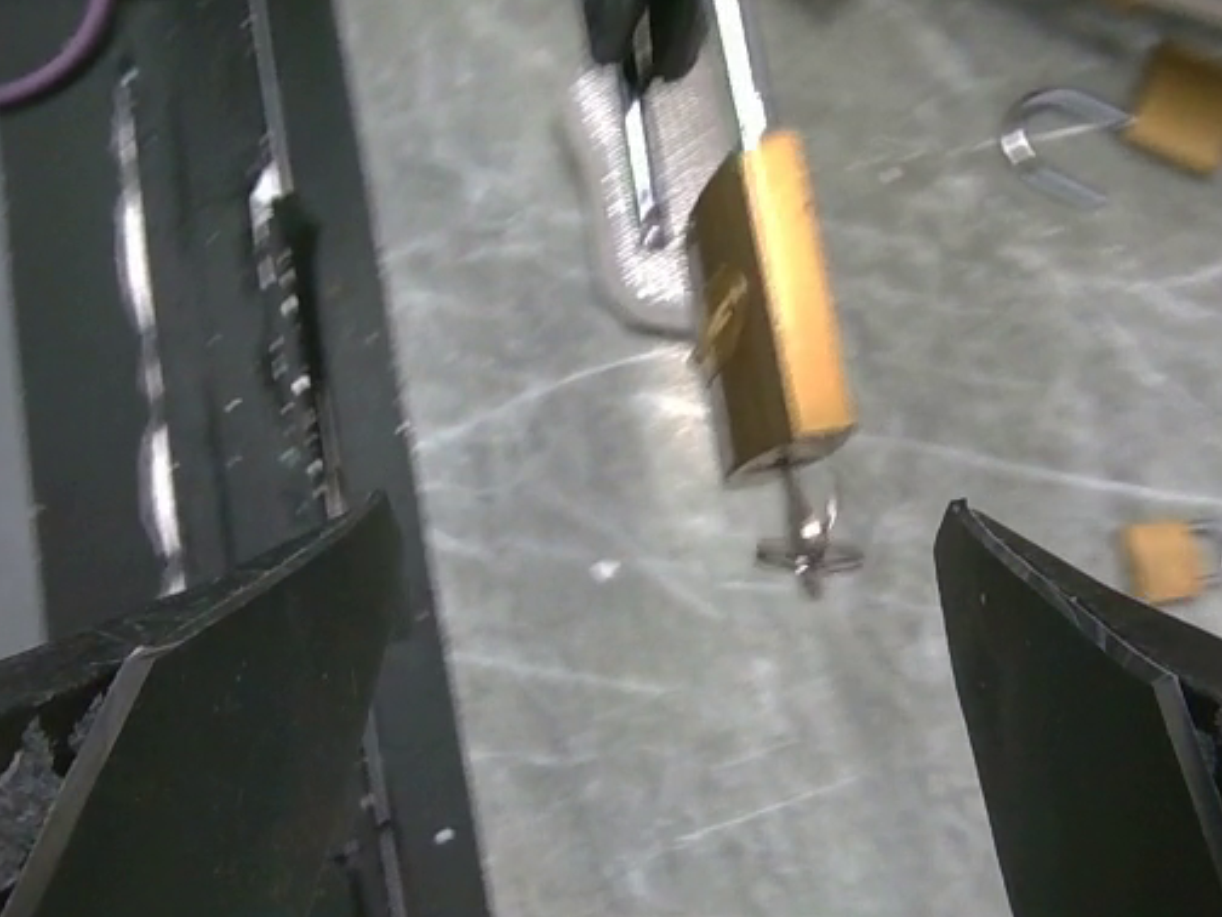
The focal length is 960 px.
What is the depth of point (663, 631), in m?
0.415
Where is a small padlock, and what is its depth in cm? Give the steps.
Location: (1177, 556)
Edge pixels: (1185, 522), (1185, 597)
Size in pixels = 597 - 522 = 75 px
Physical size ≈ 3.5 cm
Distance from the camera = focal length * physical size / size in pixels = 960 * 3.5 / 75 = 44.8 cm
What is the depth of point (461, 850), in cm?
38.7
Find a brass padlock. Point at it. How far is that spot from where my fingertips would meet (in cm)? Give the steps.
Where the fingertips would meet: at (662, 535), depth ≈ 14.9 cm
Brass padlock: at (767, 350), depth ≈ 13.9 cm
Ahead = object depth - fingertip depth = 13.9 - 14.9 = -1.0 cm
Right of the fingertips ≈ 1.6 cm
Down from the fingertips ≈ -2.8 cm
Straight-line distance = sqrt(ahead^2 + right^2 + down^2) = sqrt((-1.0)^2 + 1.6^2 + (-2.8)^2) = 3.4 cm
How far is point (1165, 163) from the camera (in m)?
0.506
